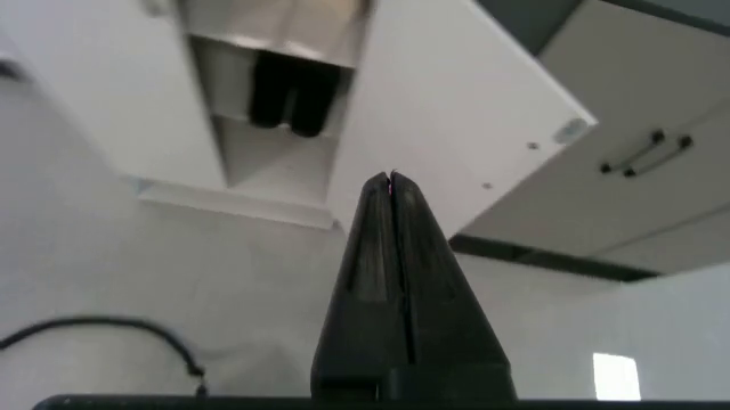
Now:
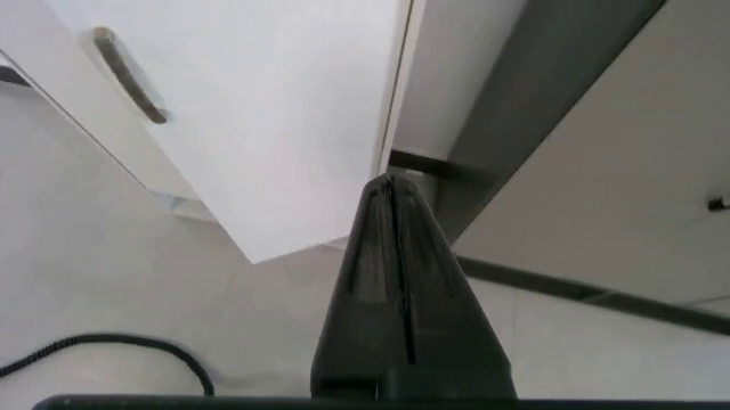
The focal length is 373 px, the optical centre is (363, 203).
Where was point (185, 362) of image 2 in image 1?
[165, 340]
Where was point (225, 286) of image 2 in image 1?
[197, 265]
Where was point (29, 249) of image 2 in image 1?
out of view
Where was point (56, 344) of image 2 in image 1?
[22, 331]
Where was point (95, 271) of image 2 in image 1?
[59, 258]
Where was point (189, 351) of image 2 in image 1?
[167, 329]
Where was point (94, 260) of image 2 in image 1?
[56, 247]
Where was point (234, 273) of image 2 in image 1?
[205, 253]
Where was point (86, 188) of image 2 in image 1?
[38, 175]
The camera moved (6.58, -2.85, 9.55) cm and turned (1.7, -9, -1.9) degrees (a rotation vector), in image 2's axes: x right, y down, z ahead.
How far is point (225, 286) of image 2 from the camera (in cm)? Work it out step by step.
Match in image 1: (197, 265)
Lens distortion: small
Without the rotation = (197, 265) rotated by (-1.7, 9, 1.9) degrees = (260, 268)
Parallax in x = 260 − 225 = 35 px
Pixels from centre = 260 − 363 = -103 px
Depth = (focal length × move right − pixels from centre × move ahead) / parallax = (373 × 6.58 − (-103) × 9.55) / 35 = (2454.34 − (-983.65)) / 35 = 3437.99 / 35 = 98.2 cm
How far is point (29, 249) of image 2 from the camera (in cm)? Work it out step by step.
Match in image 1: out of view, so can't triangulate
Estimated depth ≈ 95.6 cm
